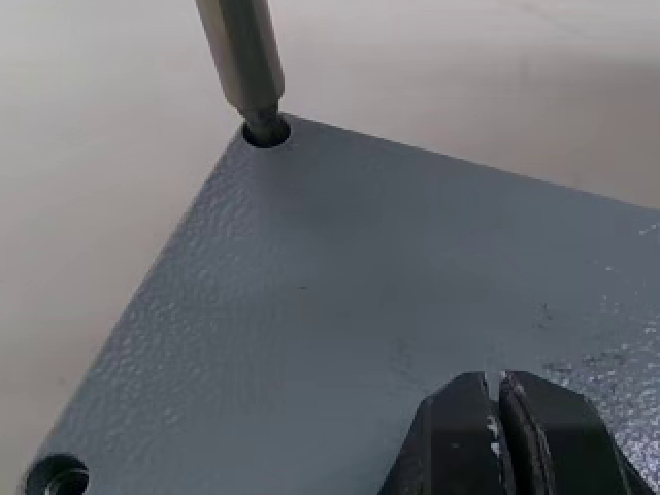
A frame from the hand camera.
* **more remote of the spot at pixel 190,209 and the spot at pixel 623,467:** the spot at pixel 190,209
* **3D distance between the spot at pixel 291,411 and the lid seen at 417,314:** 2.1 cm
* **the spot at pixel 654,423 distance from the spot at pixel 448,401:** 3.0 cm
